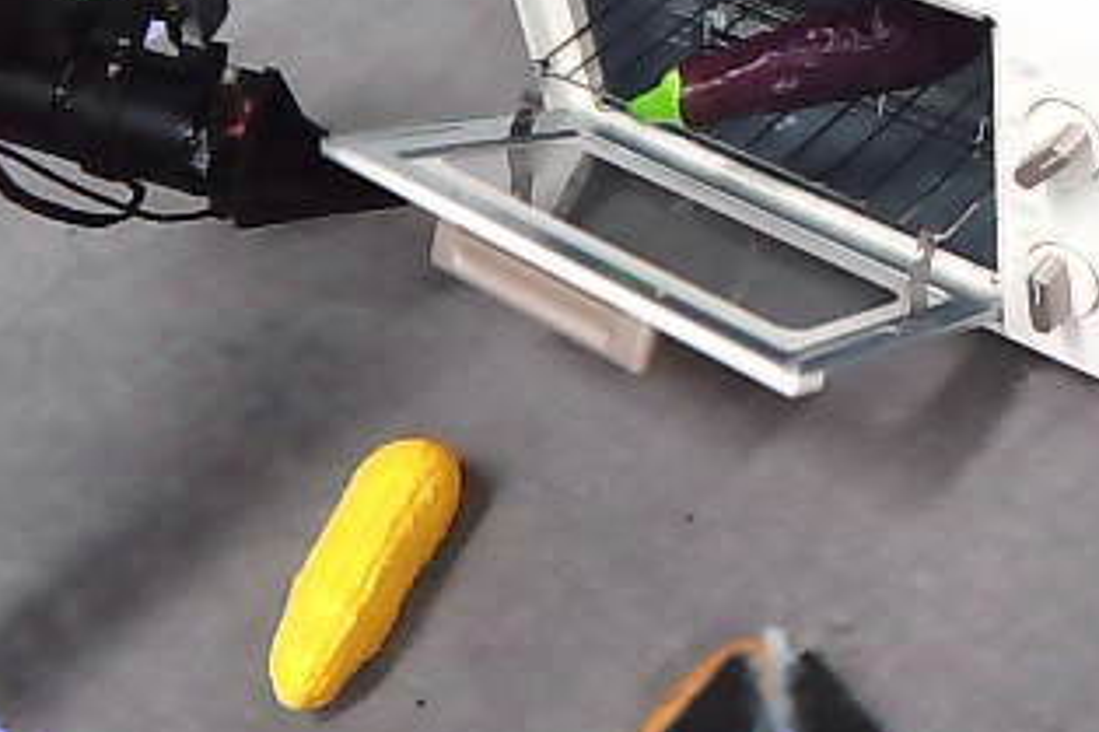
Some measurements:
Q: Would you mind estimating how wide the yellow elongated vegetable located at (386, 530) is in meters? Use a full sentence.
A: The yellow elongated vegetable located at (386, 530) is approximately 0.044 m in width.
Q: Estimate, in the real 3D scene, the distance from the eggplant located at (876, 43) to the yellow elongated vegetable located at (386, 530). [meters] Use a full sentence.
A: The vector from the eggplant located at (876, 43) to the yellow elongated vegetable located at (386, 530) has a length of 0.297 m.
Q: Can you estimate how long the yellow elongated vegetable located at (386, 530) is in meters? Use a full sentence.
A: The estimated length of the yellow elongated vegetable located at (386, 530) is 0.128 m.
